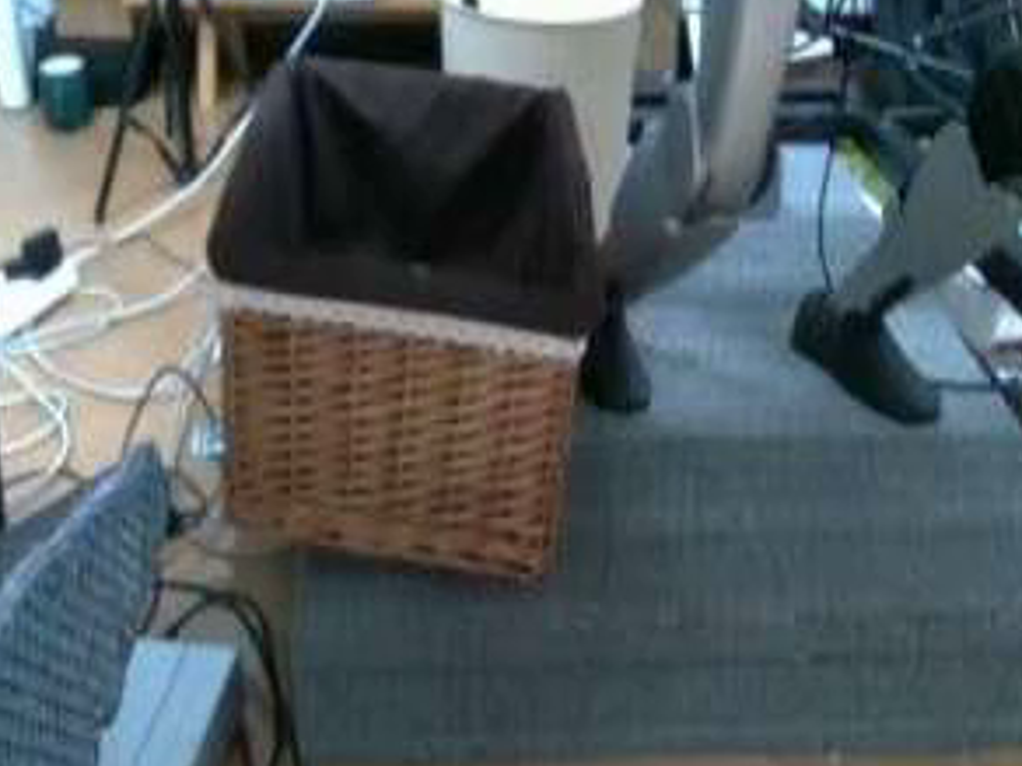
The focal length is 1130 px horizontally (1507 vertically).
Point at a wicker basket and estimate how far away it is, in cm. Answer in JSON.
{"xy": [397, 435], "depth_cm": 95.2}
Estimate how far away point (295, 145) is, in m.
1.18
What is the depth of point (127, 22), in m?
2.23
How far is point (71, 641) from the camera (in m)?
0.10
